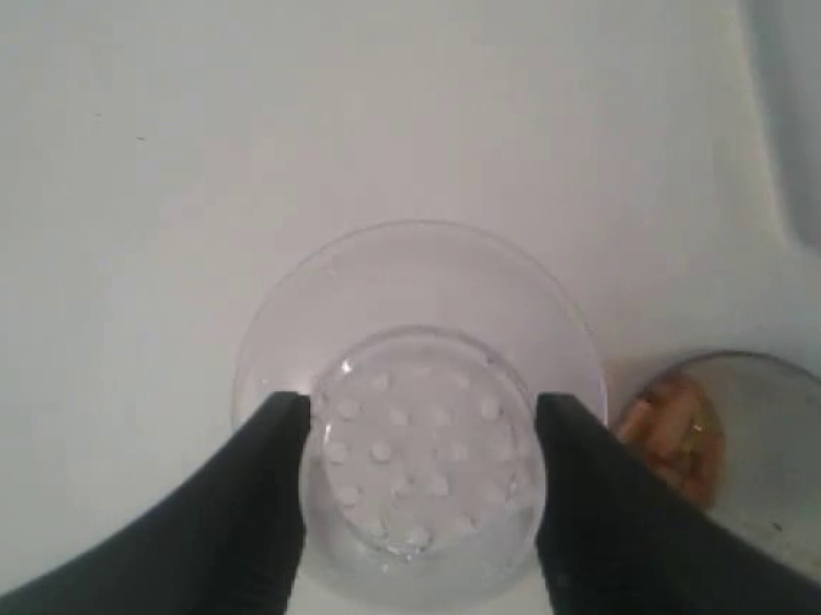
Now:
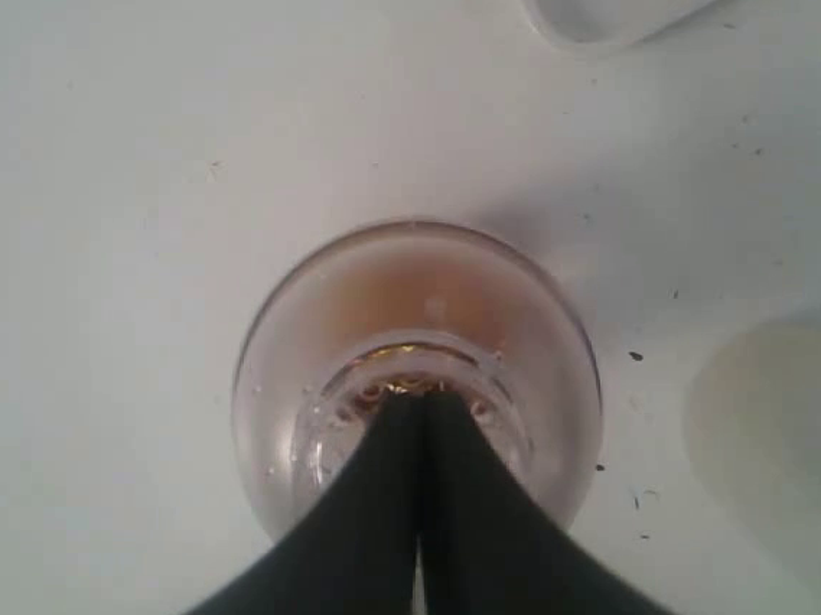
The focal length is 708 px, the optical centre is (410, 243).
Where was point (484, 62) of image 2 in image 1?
[729, 236]
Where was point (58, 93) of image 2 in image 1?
[369, 146]
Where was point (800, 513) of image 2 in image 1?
out of view
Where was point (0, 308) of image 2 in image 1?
[260, 305]
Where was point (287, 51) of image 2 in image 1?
[567, 174]
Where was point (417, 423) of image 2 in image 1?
on the gripper
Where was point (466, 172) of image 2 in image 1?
[690, 321]
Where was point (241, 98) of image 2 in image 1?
[517, 199]
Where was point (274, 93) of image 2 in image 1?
[546, 203]
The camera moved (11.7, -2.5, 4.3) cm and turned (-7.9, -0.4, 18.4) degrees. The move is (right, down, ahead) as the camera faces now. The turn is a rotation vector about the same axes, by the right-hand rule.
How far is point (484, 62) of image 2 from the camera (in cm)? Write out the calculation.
In image 1: (729, 236)
Lens distortion: small
Corrected for the turn = (729, 236) rotated by (7.9, 0.4, -18.4) degrees = (707, 35)
Parallax in x = 707 - 484 = 223 px
Pixels from centre = 707 - 410 = 297 px
Depth = (focal length * move right - pixels from centre * move ahead) / parallax = (708 * 11.7 - 297 * 4.3) / 223 = (8283.6 - 1277.1) / 223 = 7006.5 / 223 = 31.4 cm
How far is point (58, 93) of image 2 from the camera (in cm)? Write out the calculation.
In image 1: (369, 146)
Lens distortion: small
Corrected for the turn = (369, 146) rotated by (7.9, 0.4, -18.4) degrees = (328, 64)
Parallax in x = 328 - 58 = 270 px
Pixels from centre = 328 - 410 = -82 px
Depth = (focal length * move right - pixels from centre * move ahead) / parallax = (708 * 11.7 - (-82) * 4.3) / 270 = (8283.6 - (-352.6)) / 270 = 8636.2 / 270 = 32.0 cm
